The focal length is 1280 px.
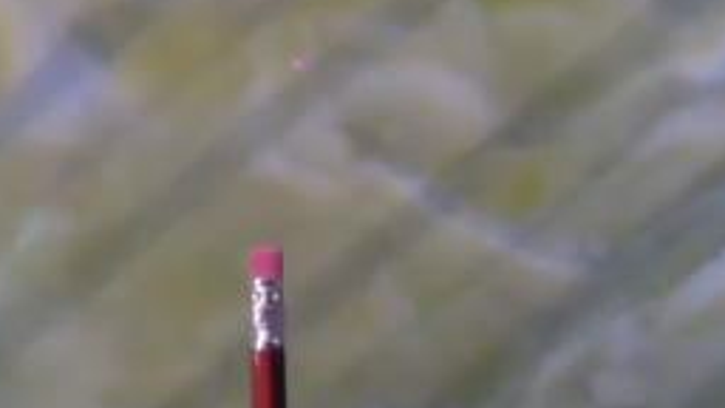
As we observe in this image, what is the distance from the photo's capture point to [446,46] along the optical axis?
29.0cm

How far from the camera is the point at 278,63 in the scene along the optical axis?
0.286 metres

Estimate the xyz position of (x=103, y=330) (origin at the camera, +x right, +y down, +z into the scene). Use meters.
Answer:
(-0.058, 0.028, 0.285)

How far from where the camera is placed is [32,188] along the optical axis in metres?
0.281

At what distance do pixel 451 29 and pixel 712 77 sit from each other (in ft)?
0.200

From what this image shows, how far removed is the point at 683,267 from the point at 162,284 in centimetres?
11.8

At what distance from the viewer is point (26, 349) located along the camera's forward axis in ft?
0.930

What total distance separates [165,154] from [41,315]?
45 mm

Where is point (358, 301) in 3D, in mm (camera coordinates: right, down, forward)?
(-1, 22, 290)

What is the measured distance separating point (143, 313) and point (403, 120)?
0.239ft

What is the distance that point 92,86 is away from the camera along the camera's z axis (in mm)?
281

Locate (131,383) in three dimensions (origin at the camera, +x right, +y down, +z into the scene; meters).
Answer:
(-0.051, 0.040, 0.286)

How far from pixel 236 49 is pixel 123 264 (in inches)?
2.14

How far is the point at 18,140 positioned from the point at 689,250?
154 millimetres

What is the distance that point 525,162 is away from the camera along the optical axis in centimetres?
29.3

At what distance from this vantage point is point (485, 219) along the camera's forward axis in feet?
0.959

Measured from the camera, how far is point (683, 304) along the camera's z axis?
29.9cm

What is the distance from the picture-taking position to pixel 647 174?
0.972 feet
